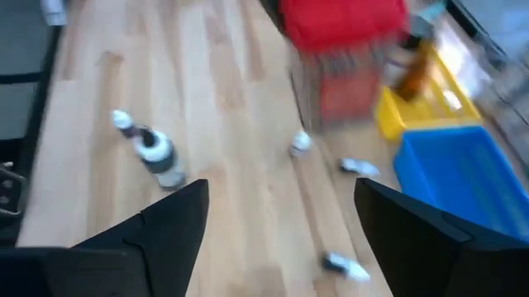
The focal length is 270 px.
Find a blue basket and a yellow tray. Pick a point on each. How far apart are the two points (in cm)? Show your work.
Blue basket: pixel (456, 176), depth ≈ 35.6 cm
Yellow tray: pixel (441, 108), depth ≈ 38.8 cm
Difference across the image ≈ 9.5 cm
Depth difference = 38.8 - 35.6 = 3.2 cm
Straight-line distance = √(difference across the image² + depth difference²) = √(9.5² + 3.2²) = 10.0 cm
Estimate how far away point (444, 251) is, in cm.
6.2
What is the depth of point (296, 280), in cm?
28.7
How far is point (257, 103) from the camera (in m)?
0.397
